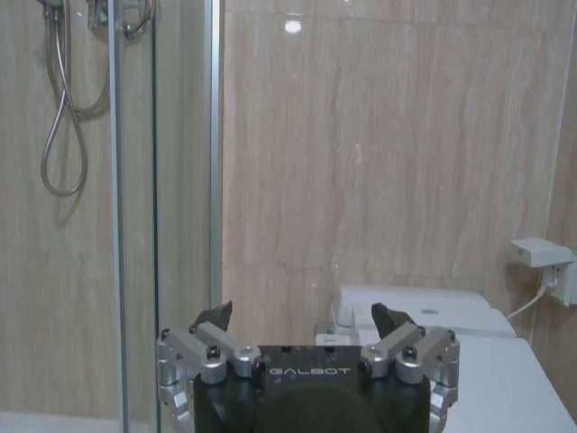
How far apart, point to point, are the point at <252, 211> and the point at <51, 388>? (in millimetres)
~841 millimeters

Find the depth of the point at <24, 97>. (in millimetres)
~950 millimeters

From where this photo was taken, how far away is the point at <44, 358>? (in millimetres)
~1003 millimeters

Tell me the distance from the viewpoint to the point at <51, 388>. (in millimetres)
~1009 millimeters

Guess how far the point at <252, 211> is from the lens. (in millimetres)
~972 millimeters

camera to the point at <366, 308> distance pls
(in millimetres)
~772 millimeters

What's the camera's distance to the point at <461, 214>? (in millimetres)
~961 millimeters

